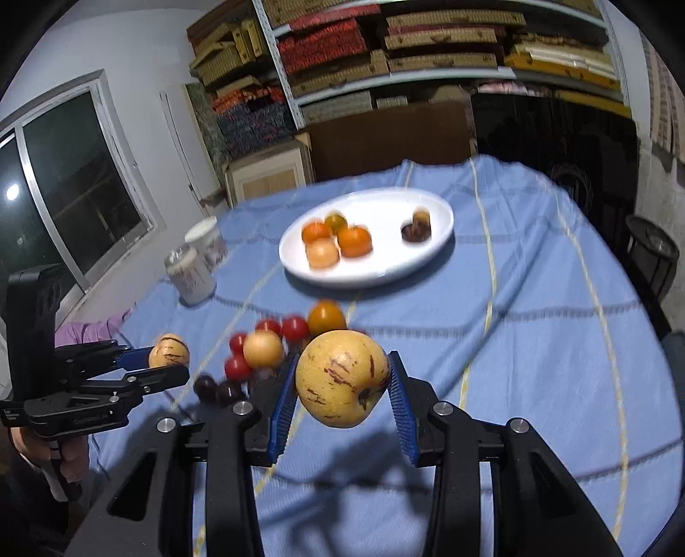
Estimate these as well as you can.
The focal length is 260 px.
- nearer the camera? the spot at pixel [197, 178] or the spot at pixel [413, 368]
= spot at pixel [413, 368]
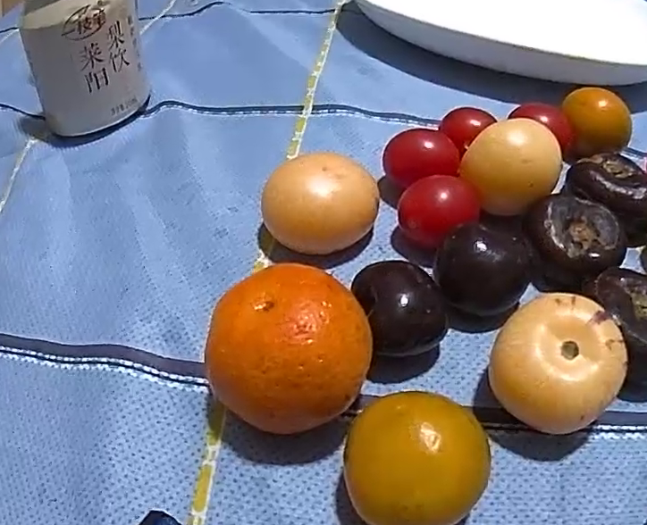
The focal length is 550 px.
- nearer the camera? the spot at pixel [466, 34] or the spot at pixel [554, 389]
= spot at pixel [554, 389]
